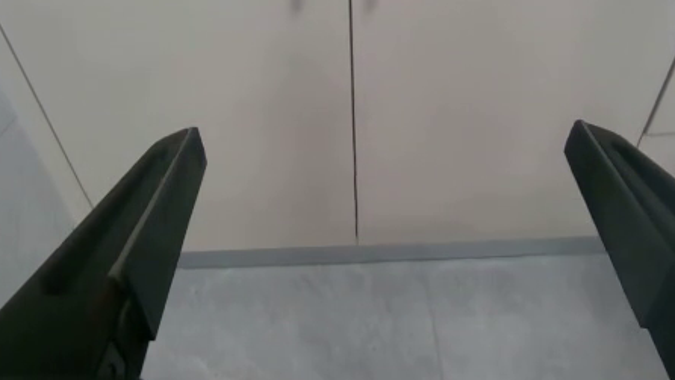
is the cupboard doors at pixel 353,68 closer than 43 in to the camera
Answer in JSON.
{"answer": true}
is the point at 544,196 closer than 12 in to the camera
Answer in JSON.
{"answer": false}
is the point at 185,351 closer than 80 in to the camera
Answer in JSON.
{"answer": true}
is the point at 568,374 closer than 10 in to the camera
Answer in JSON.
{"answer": false}
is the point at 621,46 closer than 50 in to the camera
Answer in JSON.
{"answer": true}
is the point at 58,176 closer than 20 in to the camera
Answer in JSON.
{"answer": false}
